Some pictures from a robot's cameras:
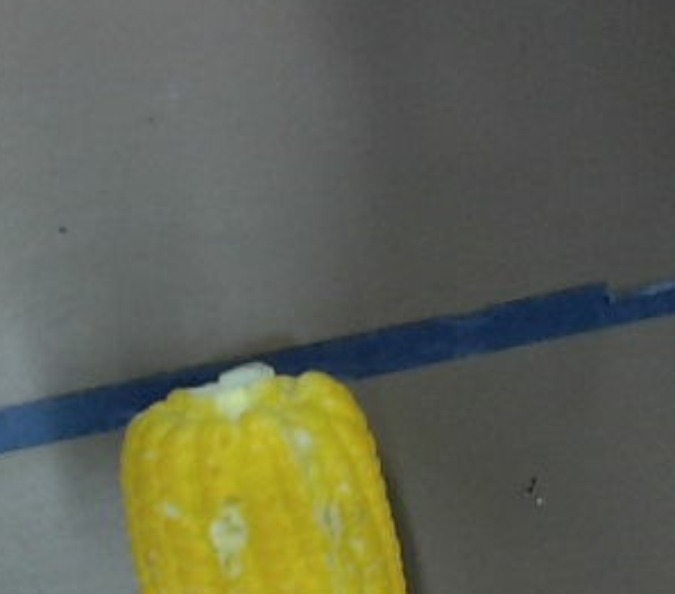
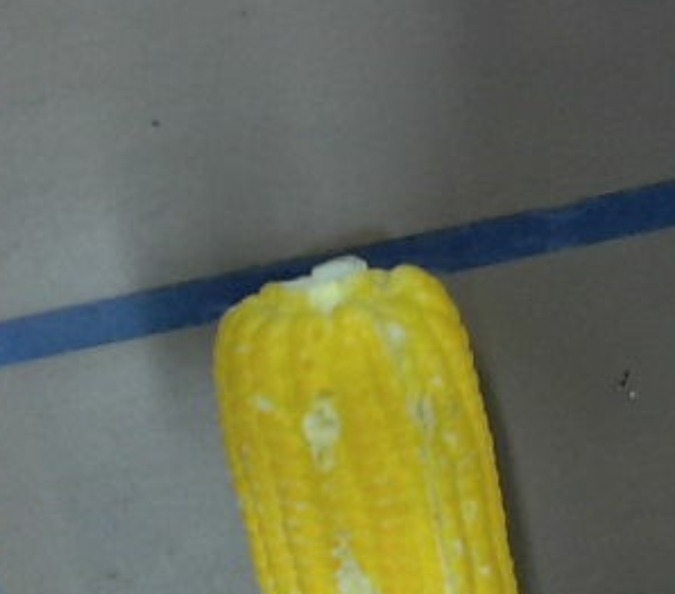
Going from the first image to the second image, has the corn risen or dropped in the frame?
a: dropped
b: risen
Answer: b: risen
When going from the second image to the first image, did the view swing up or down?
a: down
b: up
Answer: b: up
